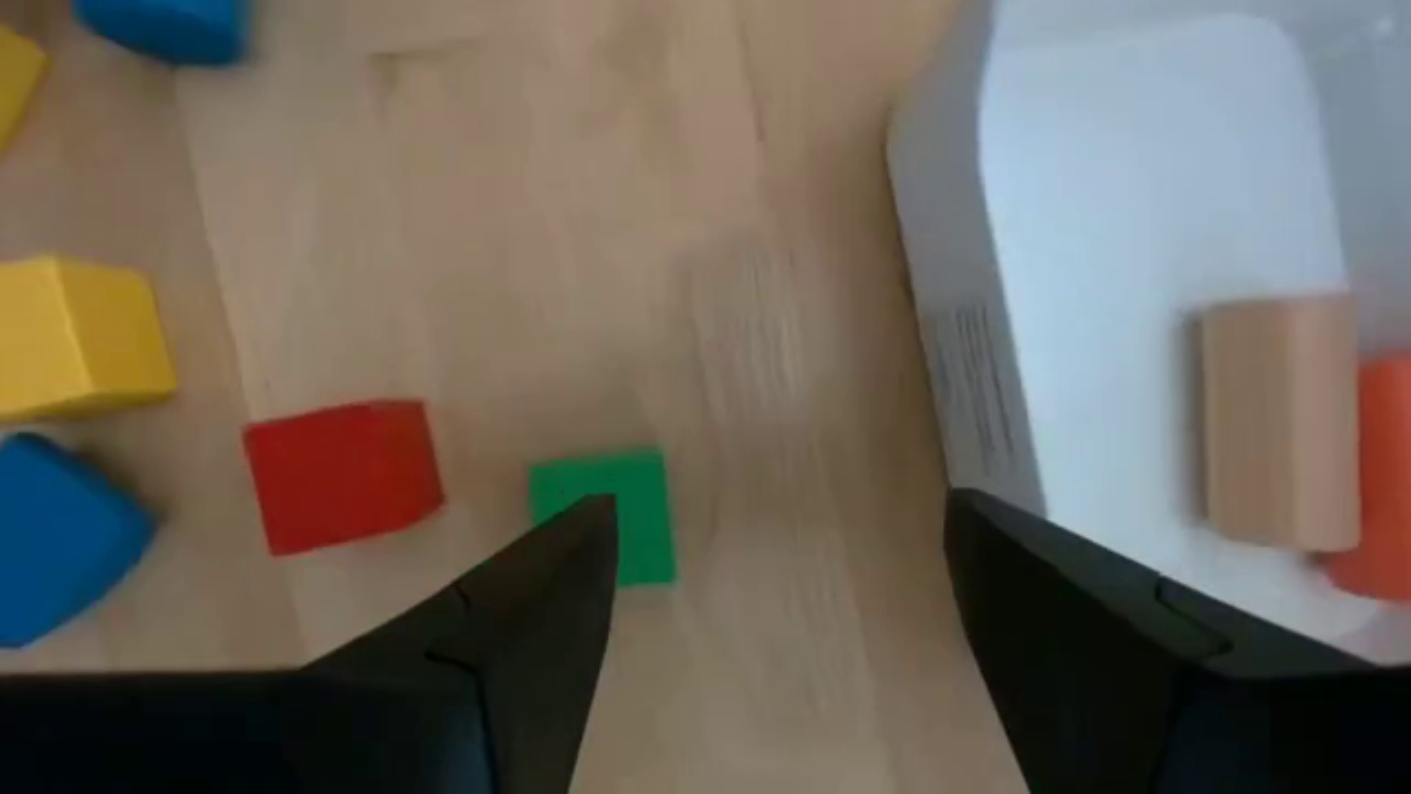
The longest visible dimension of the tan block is 5.9 cm.
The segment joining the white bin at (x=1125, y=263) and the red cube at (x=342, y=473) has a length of 20.3 cm.
